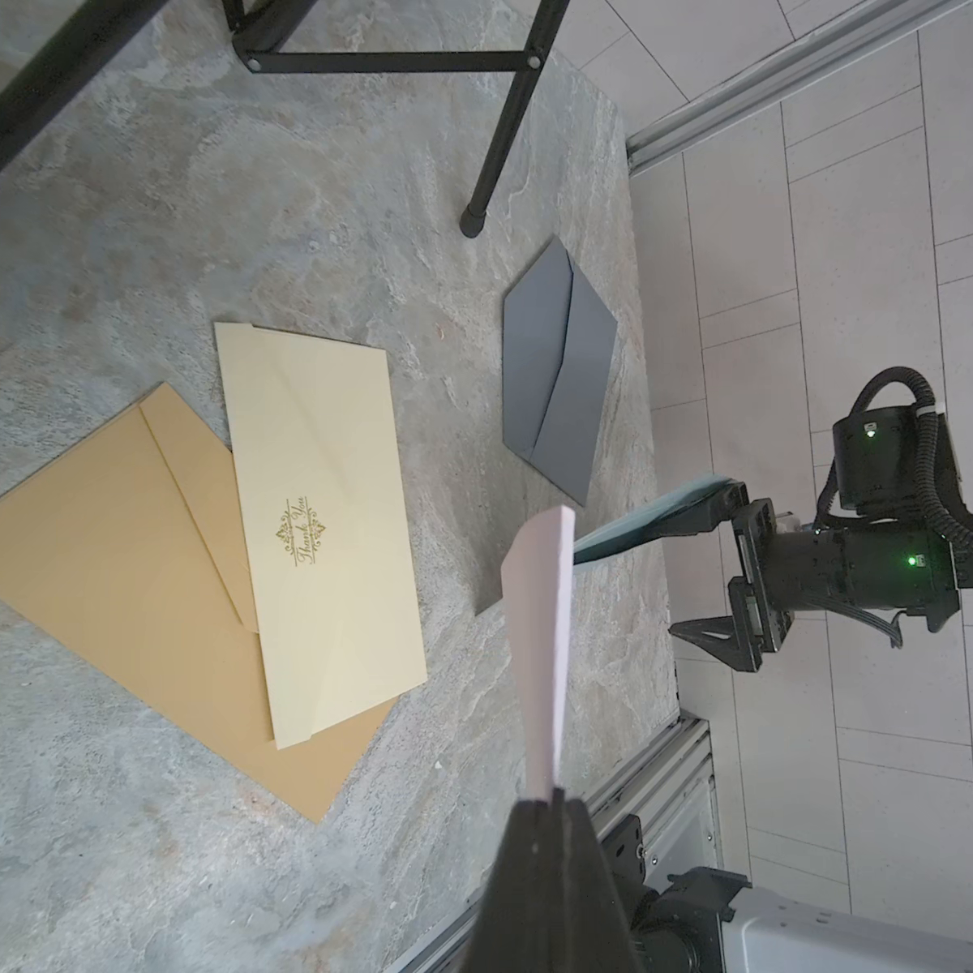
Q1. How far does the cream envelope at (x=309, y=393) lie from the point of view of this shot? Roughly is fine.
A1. About 13 inches

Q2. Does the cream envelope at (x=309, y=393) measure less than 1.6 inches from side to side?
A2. No

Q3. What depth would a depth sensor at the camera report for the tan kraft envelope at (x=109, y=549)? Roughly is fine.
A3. About 10 inches

